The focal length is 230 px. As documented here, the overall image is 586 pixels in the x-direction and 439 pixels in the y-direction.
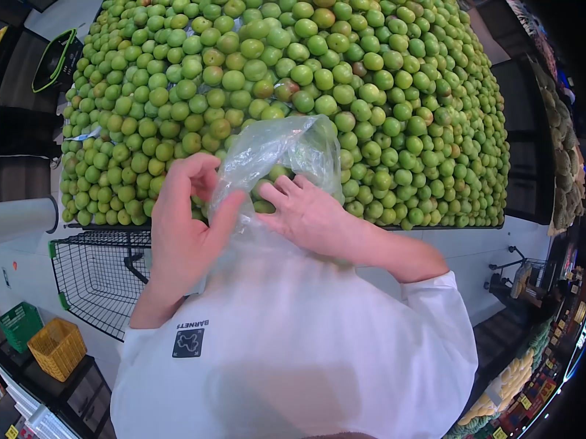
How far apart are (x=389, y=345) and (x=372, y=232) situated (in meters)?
0.14

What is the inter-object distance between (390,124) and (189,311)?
437 mm

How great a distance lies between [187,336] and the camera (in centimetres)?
18.9

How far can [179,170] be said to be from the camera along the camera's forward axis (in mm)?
163

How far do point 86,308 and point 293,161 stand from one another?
1165 millimetres

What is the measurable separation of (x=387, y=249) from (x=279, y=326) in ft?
0.56

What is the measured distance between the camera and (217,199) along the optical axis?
0.20m

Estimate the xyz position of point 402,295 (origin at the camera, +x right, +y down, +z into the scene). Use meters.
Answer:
(0.183, 0.121, 0.324)

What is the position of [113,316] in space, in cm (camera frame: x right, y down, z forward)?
(-81.3, 45.5, 71.6)

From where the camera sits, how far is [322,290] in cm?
24.3

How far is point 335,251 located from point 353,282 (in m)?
0.05

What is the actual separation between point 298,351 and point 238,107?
37.2cm

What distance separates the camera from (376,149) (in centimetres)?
39.3

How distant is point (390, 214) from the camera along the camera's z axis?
47.5 cm

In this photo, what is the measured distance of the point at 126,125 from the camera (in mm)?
318

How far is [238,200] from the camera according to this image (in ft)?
0.70

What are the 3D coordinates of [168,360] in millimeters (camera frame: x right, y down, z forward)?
(-118, 141, 165)

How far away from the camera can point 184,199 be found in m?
0.17
